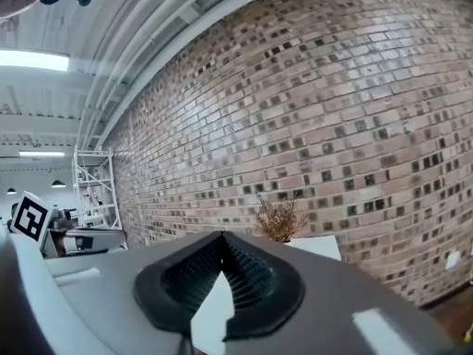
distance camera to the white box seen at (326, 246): 45.6 centimeters
